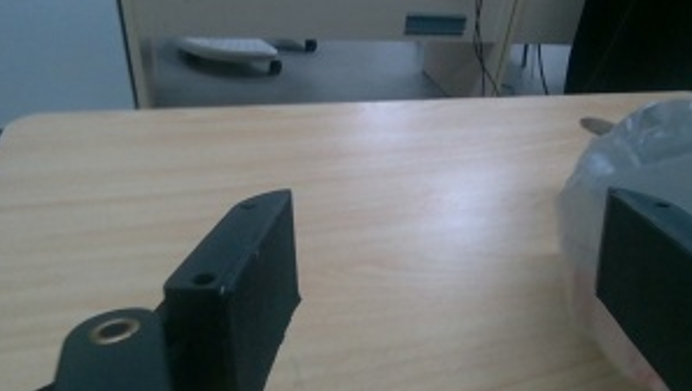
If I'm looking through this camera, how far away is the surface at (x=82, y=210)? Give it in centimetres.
The surface at (x=82, y=210) sits about 34.0 cm away.
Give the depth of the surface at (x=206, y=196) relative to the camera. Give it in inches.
The depth is 14.3 in.
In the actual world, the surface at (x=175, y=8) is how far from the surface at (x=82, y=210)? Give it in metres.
They're about 1.162 m apart.
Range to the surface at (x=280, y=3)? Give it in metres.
The camera is 1.404 m from the surface at (x=280, y=3).
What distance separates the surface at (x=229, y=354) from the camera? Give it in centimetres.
Looks like 6.7 cm.
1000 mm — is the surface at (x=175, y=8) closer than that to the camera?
no
